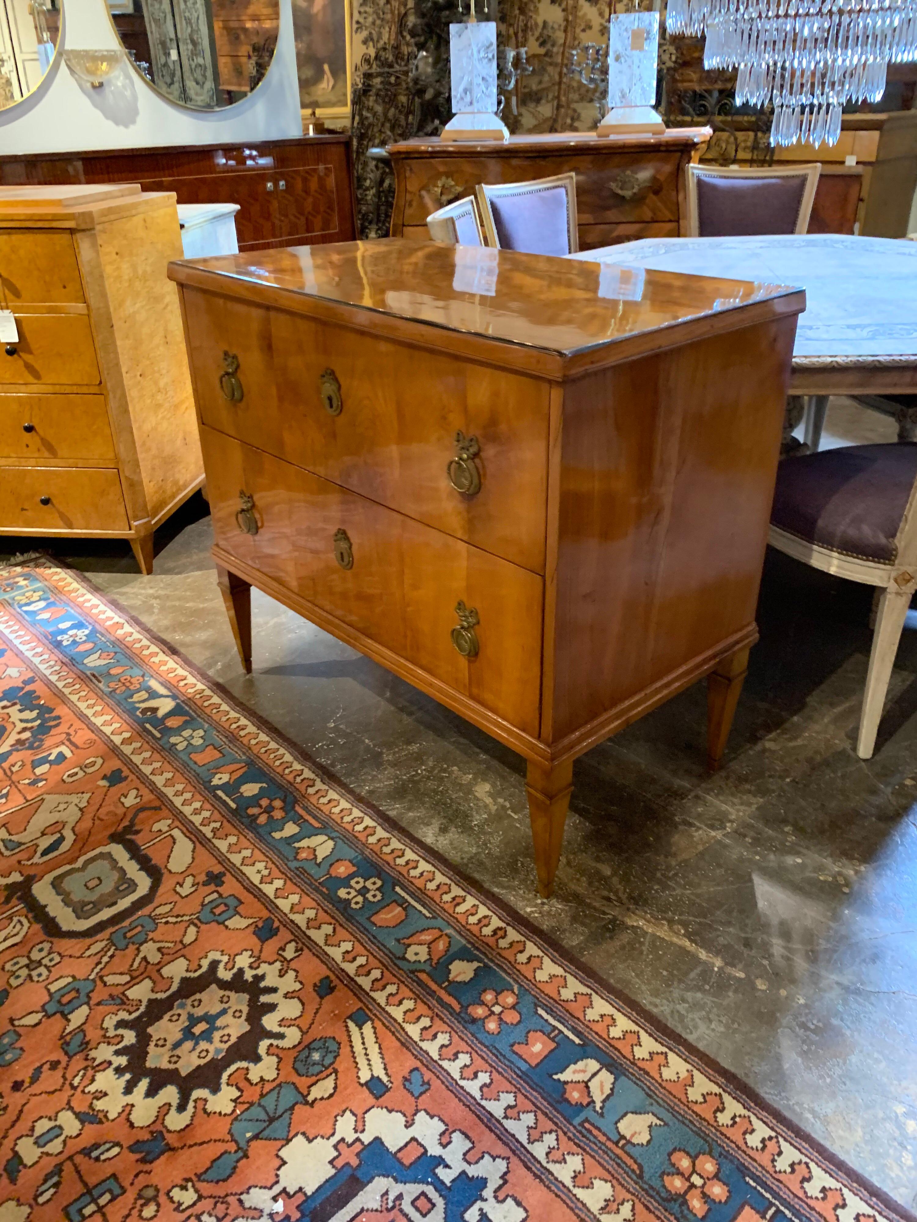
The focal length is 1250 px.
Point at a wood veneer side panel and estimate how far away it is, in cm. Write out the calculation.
Position in the image: (662, 512)
Endpoints: (570, 736), (731, 333)
Size in the image = √((731 − 570)² + (736 − 333)²) = 434 px
Actual size ≈ 67.0 cm
Distance = focal length × actual size ÷ size in the image = 1250 × 67.0 ÷ 434 = 193.0 cm
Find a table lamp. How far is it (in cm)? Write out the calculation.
Position in the image: (632, 75)
Endpoints: (629, 131), (635, 12)
Size in the image = √((635 − 629)² + (131 − 12)²) = 119 px
Actual size ≈ 39.1 cm
Distance = focal length × actual size ÷ size in the image = 1250 × 39.1 ÷ 119 = 410.7 cm
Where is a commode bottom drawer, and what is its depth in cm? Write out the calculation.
Position in the image: (384, 577)
Endpoints: (206, 467), (538, 670)
Size in the image = √((538 − 206)² + (670 − 467)²) = 389 px
Actual size ≈ 66.6 cm
Distance = focal length × actual size ÷ size in the image = 1250 × 66.6 ÷ 389 = 214.0 cm
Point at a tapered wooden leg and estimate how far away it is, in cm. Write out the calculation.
Position in the image: (548, 815)
Endpoints: (546, 898), (549, 764)
Size in the image = √((549 − 546)² + (898 − 764)²) = 134 px
Actual size ≈ 21.5 cm
Distance = focal length × actual size ÷ size in the image = 1250 × 21.5 ÷ 134 = 200.6 cm
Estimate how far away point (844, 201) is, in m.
5.441
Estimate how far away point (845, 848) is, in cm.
218.4
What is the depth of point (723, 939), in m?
2.007
